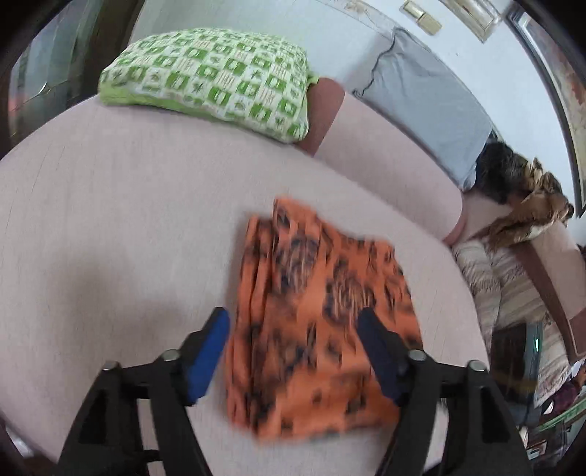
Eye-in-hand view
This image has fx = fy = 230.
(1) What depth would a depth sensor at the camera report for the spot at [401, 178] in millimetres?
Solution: 597mm.
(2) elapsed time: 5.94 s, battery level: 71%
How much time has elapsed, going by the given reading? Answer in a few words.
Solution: 5.94 s
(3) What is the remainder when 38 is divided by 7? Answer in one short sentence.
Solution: The remainder is 3.
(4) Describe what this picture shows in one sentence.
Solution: A two-fingered gripper is above a pale bed with a crumpled orange patterned cloth on it and pillows along its far edge.
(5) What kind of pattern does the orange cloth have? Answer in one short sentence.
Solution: It has a dark, blotchy printed pattern.
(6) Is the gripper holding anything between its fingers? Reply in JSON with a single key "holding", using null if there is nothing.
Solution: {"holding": null}
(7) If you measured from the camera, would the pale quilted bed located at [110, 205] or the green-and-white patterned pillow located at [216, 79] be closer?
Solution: The pale quilted bed.
